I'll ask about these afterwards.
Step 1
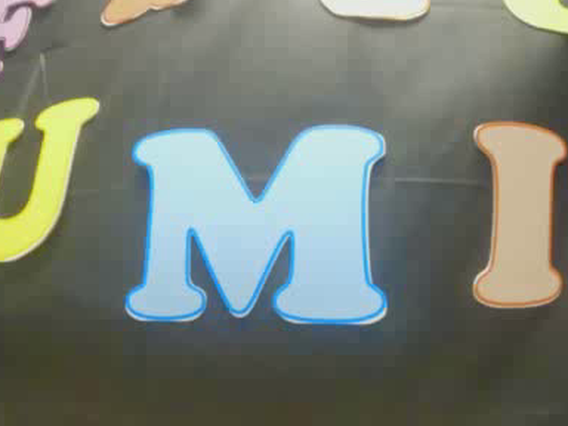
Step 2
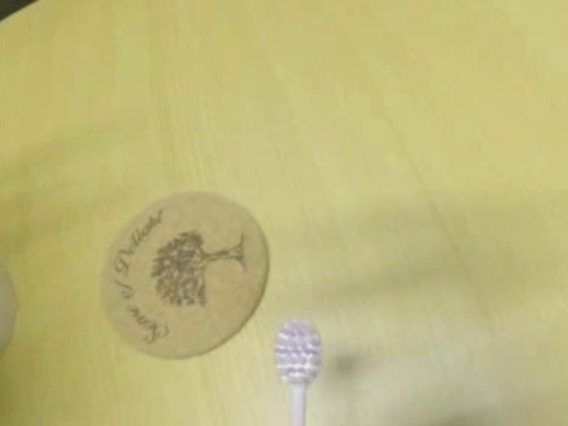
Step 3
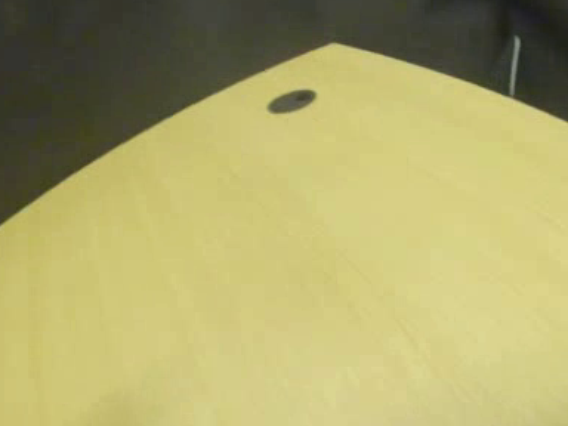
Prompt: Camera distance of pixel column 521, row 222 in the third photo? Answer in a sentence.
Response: The camera is separated from pixel column 521, row 222 in the third photo by 0.292 meters.

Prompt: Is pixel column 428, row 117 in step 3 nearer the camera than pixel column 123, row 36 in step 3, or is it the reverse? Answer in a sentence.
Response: Of pixel column 428, row 117 in step 3 and pixel column 123, row 36 in step 3, the lower depth value goes to pixel column 428, row 117 in step 3.

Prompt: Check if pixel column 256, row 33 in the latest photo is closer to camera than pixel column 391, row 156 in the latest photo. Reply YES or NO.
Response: NO.

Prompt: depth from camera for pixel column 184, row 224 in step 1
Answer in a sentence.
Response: Pixel column 184, row 224 in step 1 is at a depth of 0.673 meters.

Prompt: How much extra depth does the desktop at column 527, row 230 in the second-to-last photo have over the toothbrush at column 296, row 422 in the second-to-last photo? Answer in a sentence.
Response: The depth offset of the desktop at column 527, row 230 in the second-to-last photo relative to the toothbrush at column 296, row 422 in the second-to-last photo is 0.076 meters.

